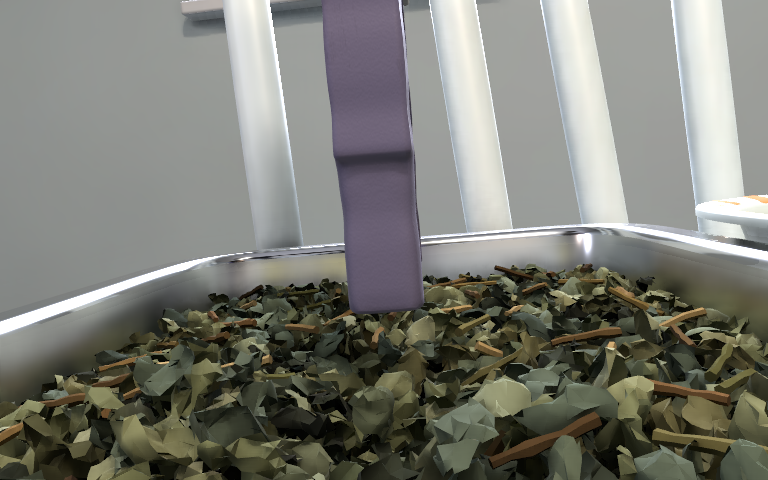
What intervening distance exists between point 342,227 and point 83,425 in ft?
4.689

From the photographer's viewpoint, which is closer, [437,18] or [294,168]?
[437,18]

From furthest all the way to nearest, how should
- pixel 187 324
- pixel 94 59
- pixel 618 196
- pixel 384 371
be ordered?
pixel 94 59, pixel 618 196, pixel 187 324, pixel 384 371

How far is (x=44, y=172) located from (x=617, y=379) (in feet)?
5.693

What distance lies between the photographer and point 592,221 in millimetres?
373

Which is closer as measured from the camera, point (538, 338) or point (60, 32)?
point (538, 338)

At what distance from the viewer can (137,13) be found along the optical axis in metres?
1.564

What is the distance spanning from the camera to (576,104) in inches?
14.97

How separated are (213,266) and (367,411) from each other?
20.1cm

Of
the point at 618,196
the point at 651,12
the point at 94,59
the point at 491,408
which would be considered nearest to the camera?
the point at 491,408

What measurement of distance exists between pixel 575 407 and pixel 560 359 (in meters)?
0.034

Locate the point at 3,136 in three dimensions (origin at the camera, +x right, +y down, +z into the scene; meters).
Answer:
(-0.917, -0.250, 1.626)

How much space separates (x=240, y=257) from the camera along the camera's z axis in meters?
0.328

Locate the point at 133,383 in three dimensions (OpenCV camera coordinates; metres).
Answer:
(-0.060, 0.034, 0.162)

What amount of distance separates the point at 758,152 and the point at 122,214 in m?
1.441

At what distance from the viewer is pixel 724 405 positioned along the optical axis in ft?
0.381

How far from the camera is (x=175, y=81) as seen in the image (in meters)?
1.568

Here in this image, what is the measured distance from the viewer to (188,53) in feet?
5.115

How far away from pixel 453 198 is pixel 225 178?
53.2cm

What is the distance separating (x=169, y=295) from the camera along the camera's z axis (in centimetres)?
28.1

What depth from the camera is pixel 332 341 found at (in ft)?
0.635

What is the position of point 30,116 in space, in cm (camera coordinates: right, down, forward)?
(-84.6, -29.6, 161.4)

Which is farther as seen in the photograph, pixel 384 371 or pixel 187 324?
pixel 187 324
